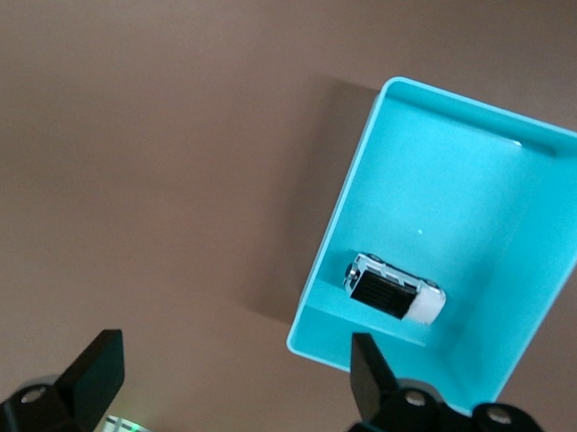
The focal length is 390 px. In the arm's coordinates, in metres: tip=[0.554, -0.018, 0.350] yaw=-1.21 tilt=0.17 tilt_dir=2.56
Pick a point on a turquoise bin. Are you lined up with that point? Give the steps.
Turquoise bin: at (462, 190)
Spot straight below the gripper: (291, 187)
Offset right in the picture ≈ 0.211 m
Offset up in the picture ≈ -0.001 m
Picture right, in the arm's axes = (cos(yaw), sin(yaw)) = (cos(-1.21), sin(-1.21)) = (0.353, -0.936)
Picture up, in the arm's axes = (-sin(yaw), cos(yaw)) = (0.936, 0.353)
Move = offset right × picture right + offset up × picture up = 0.211 × (0.353, -0.936) + (-0.001) × (0.936, 0.353) = (0.074, -0.198) m
New position = tip + move = (0.554, -0.018) + (0.074, -0.198) = (0.628, -0.216) m
Length of the move = √(0.074² + (-0.198)²) = 0.211 m
Lined up (within 0.02 m)? 0.211 ≥ 0.02, so no
